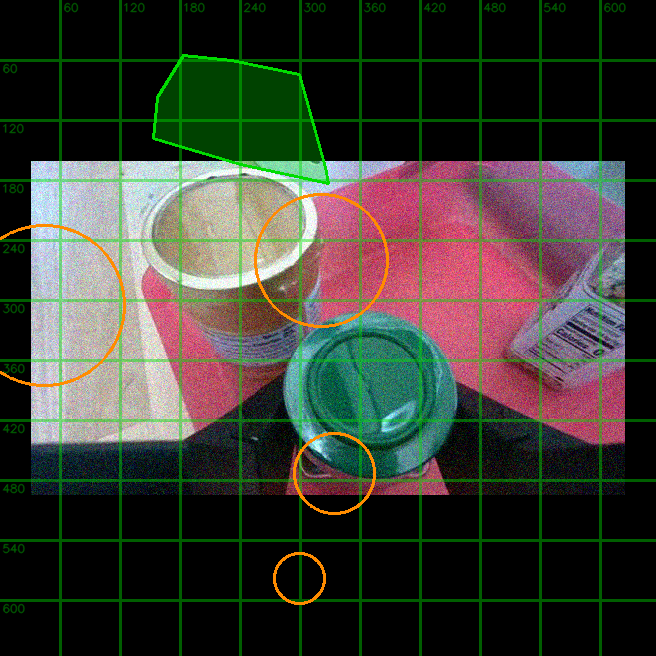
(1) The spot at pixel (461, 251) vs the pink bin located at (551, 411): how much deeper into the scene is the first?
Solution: ~2.0 inches.
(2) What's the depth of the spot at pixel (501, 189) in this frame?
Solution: ~8.9 inches.
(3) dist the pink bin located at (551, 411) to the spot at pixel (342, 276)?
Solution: ~6.0 inches.
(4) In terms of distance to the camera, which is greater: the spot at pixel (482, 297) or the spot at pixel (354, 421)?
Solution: The spot at pixel (482, 297).
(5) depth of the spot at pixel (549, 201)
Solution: ~8.1 inches.
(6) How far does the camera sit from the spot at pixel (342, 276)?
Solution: ~8.3 inches.
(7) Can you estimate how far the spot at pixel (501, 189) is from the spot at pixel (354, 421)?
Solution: ~9.5 inches.
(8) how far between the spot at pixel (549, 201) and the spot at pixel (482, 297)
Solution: ~3.3 inches.
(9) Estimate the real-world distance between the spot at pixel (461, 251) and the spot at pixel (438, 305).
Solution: ~2.0 inches.
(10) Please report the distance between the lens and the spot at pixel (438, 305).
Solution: ~7.9 inches.
